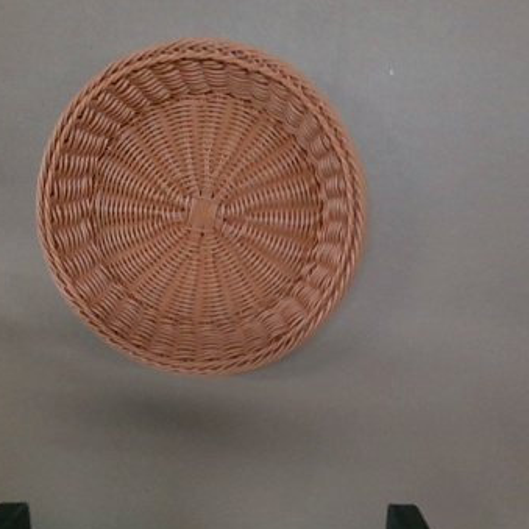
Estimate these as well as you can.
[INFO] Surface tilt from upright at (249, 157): 88°
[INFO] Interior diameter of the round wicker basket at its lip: 27.4 cm
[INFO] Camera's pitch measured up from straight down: 7°
